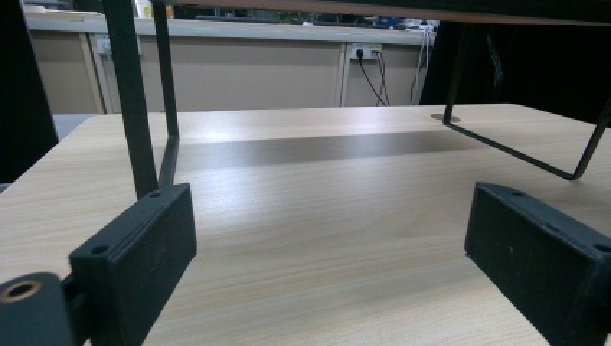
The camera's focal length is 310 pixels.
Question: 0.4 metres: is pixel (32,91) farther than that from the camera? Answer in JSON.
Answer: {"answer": true}

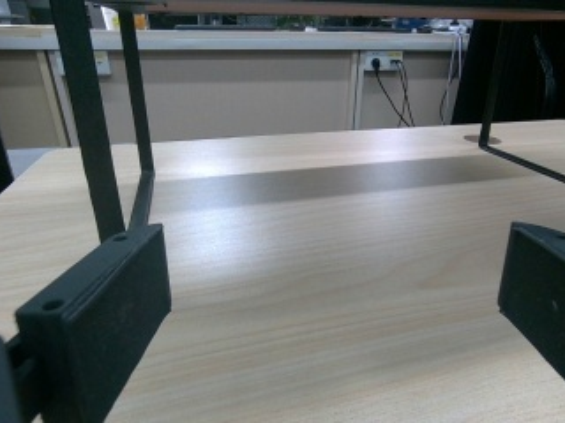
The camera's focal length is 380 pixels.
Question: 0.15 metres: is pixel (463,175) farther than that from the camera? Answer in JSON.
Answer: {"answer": true}

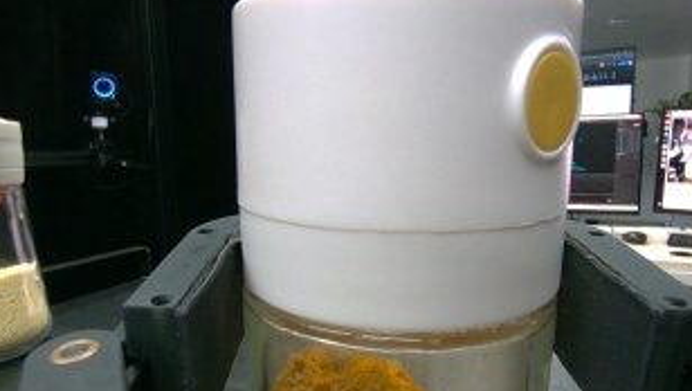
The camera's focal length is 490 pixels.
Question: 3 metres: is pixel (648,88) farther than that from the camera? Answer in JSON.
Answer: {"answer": true}

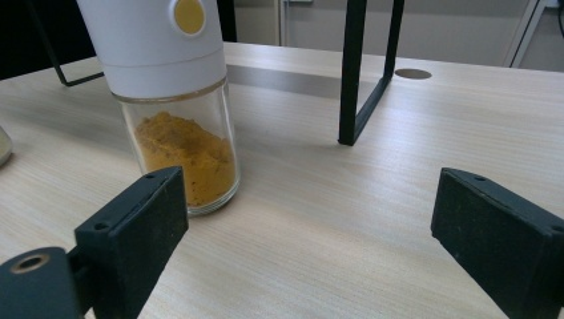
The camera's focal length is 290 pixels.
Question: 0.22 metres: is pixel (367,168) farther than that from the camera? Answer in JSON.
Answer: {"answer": true}

